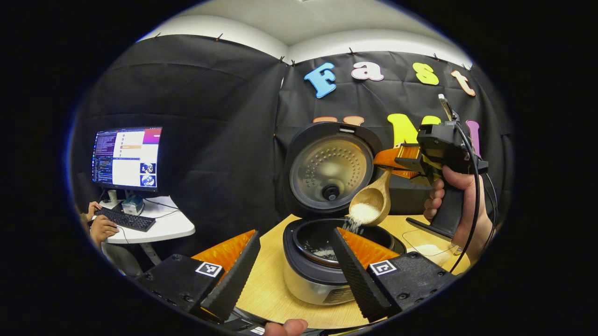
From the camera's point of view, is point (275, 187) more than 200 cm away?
no
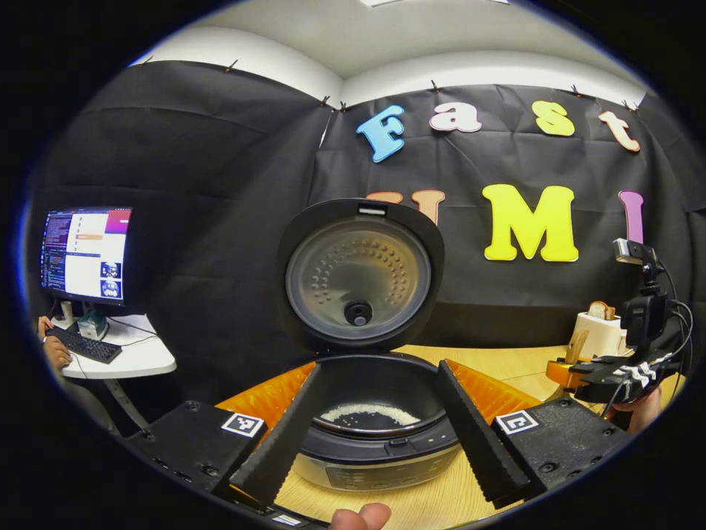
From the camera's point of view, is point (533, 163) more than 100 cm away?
no
